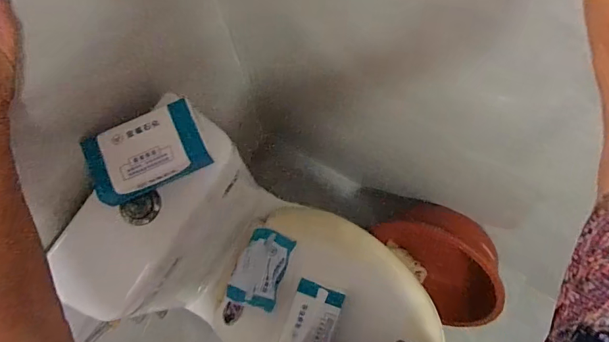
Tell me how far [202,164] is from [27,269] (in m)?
0.275

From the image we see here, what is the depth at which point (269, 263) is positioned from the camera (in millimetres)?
840

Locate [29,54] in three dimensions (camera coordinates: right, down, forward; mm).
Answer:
(-290, -123, 460)

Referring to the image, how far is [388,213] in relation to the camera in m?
1.324

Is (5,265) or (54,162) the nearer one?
(5,265)

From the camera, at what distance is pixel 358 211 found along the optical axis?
134.5cm

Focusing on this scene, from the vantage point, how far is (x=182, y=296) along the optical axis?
881mm

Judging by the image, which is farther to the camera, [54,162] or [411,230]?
[411,230]

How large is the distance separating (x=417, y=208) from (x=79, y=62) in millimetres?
1013

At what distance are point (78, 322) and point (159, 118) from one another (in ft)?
1.859

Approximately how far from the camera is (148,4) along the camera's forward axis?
2.029ft

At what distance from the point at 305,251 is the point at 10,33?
0.705 m

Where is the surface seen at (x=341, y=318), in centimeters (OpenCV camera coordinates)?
(8.1, 32.2, 94.7)

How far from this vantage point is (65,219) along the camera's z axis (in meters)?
0.606

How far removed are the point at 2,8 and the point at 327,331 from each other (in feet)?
2.247

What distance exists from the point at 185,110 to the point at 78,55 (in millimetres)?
143

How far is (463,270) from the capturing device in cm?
125.1

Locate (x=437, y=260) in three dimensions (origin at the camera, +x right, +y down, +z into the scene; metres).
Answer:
(0.392, 0.263, 1.285)

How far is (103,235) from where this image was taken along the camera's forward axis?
720 millimetres

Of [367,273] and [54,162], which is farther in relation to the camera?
[367,273]

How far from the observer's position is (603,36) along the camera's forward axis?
0.256 m

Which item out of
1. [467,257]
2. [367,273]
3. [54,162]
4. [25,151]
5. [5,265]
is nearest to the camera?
[5,265]

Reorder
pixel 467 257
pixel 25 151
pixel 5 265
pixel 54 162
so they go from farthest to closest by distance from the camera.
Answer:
1. pixel 467 257
2. pixel 54 162
3. pixel 25 151
4. pixel 5 265
